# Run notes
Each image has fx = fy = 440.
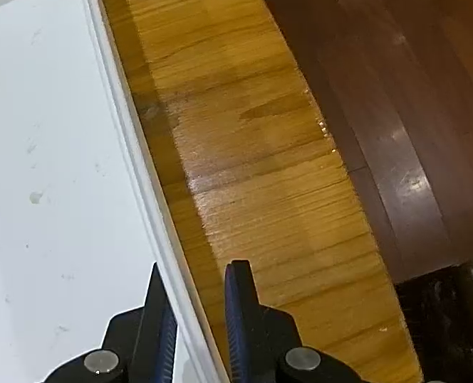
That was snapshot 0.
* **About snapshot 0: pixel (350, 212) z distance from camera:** 17.4 cm
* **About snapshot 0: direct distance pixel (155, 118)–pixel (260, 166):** 5.1 cm
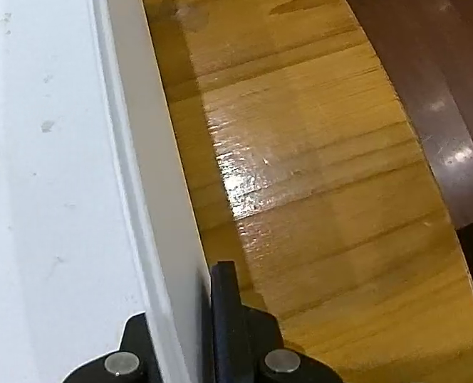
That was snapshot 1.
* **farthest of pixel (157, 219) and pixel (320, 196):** pixel (320, 196)
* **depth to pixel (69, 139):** 17.1 cm
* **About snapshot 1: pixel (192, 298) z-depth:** 9.8 cm
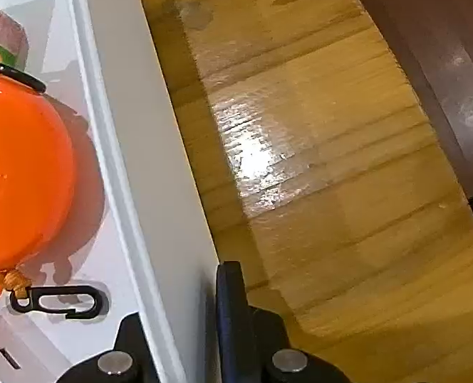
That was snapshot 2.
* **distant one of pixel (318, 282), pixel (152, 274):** pixel (318, 282)
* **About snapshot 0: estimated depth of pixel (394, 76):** 93.8 cm
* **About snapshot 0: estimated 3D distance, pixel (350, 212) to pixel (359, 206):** 0.6 cm
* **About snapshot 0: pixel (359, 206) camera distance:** 17.6 cm
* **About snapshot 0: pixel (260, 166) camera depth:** 18.1 cm
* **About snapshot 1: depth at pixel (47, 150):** 17.2 cm
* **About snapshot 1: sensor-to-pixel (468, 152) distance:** 80.3 cm
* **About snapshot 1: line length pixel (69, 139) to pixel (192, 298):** 10.4 cm
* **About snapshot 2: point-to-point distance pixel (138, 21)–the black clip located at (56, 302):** 11.9 cm
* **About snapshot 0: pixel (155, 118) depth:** 18.8 cm
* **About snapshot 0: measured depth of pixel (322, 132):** 18.4 cm
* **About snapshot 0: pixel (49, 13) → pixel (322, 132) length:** 15.2 cm
